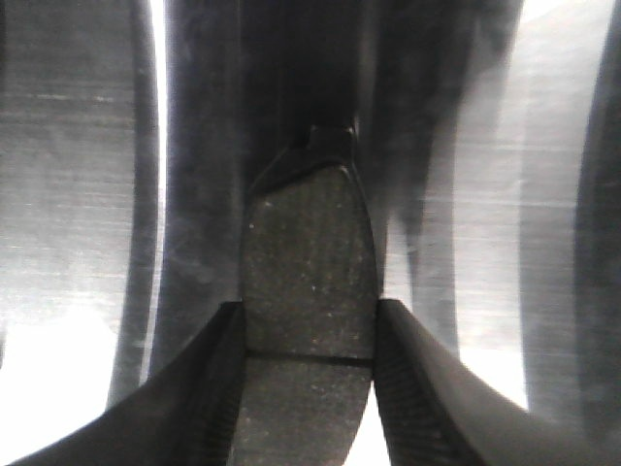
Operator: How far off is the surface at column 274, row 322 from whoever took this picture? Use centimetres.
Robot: Roughly 11.2 cm.
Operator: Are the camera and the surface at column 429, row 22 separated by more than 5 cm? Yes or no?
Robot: yes
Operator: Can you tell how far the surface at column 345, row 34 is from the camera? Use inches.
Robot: I'd estimate 4.8 in.
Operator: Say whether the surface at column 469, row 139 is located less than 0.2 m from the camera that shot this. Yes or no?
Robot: yes
